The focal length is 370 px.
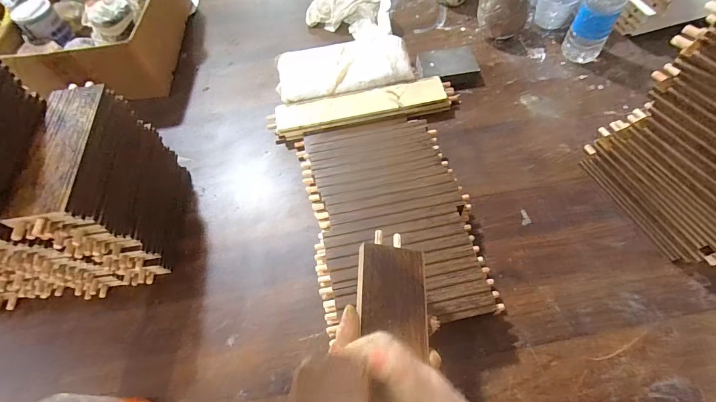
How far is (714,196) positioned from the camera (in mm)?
402

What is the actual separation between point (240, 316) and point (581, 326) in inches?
16.94

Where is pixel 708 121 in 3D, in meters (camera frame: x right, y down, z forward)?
(0.351, -0.080, 0.369)

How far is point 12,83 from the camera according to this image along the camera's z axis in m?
0.392

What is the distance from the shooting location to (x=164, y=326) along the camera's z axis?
1.584 feet

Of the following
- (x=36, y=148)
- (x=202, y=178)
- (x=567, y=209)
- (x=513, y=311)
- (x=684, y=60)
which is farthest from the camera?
(x=202, y=178)

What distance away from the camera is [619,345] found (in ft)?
1.405

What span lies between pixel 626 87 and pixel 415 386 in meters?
0.652

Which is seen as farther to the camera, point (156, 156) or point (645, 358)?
point (156, 156)

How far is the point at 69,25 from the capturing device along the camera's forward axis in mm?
684

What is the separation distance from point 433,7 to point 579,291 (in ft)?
2.002

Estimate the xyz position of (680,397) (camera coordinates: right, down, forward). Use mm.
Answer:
(353, 216, 403)

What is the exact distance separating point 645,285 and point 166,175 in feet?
2.170

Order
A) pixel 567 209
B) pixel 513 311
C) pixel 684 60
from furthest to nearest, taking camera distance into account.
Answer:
1. pixel 567 209
2. pixel 513 311
3. pixel 684 60

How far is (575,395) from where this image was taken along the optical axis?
41.5 cm

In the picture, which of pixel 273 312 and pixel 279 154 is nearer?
pixel 273 312

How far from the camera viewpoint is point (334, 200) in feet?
1.617

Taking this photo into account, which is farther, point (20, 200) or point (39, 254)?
point (39, 254)

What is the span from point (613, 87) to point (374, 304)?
582 mm

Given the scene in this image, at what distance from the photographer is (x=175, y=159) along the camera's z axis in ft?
1.893

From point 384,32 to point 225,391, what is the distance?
63.1 cm

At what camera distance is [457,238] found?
1.484 ft

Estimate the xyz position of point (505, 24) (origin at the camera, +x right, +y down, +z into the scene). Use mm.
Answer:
(268, -320, 666)
